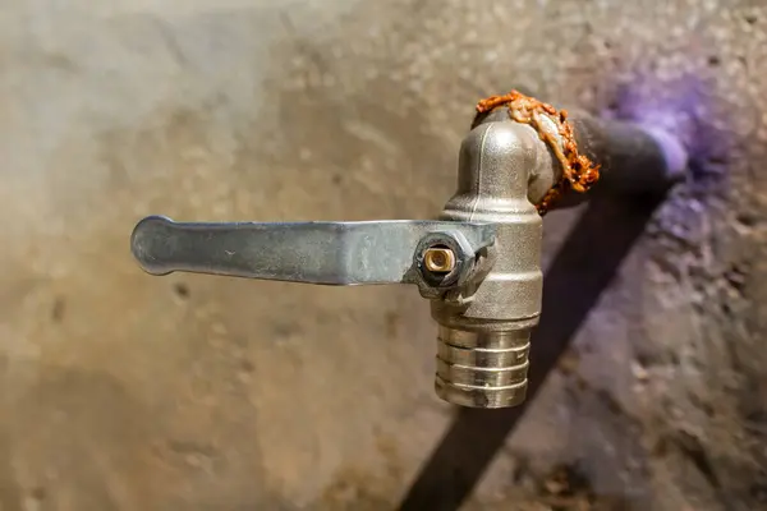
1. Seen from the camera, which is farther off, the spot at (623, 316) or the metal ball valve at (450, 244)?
The spot at (623, 316).
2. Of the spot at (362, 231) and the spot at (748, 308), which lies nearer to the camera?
The spot at (362, 231).
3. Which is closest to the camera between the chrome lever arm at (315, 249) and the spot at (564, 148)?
The chrome lever arm at (315, 249).
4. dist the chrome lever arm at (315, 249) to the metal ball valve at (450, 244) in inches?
Approximately 1.1 inches.
